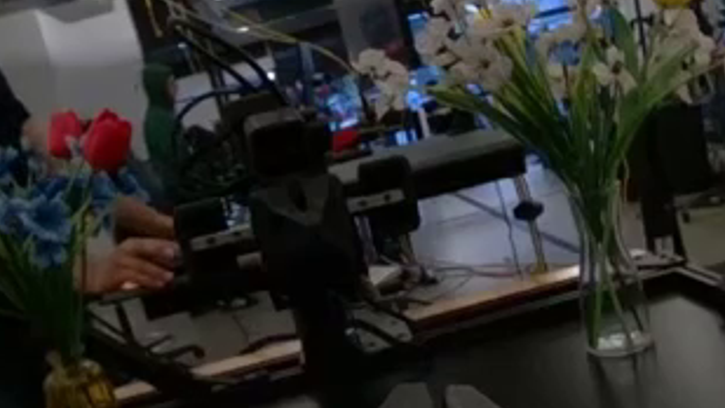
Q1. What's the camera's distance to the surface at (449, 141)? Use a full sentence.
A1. As far as I can tell, the surface at (449, 141) is 4.9 ft from the camera.

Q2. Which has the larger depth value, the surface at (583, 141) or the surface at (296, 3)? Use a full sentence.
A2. Looking at the surface at (583, 141) and the surface at (296, 3), the one further back is the surface at (296, 3).

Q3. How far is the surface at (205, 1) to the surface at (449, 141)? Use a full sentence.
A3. The vector from the surface at (205, 1) to the surface at (449, 141) has a length of 15.0 ft.

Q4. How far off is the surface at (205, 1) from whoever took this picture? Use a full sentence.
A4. The surface at (205, 1) has a depth from the camera of 18.6 ft.

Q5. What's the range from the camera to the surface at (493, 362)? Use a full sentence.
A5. The distance between the lens and the surface at (493, 362) is 2.3 ft.

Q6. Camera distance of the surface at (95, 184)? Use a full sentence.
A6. From the lens, the surface at (95, 184) is about 2.0 ft away.

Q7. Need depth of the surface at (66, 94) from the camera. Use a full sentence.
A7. Relative to the camera, the surface at (66, 94) sits at a depth of 18.5 ft.

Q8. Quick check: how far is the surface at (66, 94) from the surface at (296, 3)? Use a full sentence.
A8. The surface at (66, 94) and the surface at (296, 3) sit about 6.0 ft from each other.

